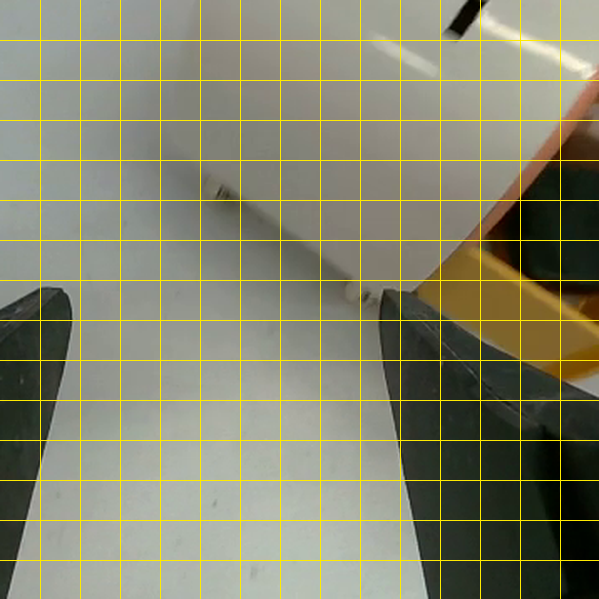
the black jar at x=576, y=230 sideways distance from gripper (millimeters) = right by 175
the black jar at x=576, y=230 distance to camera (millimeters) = 337
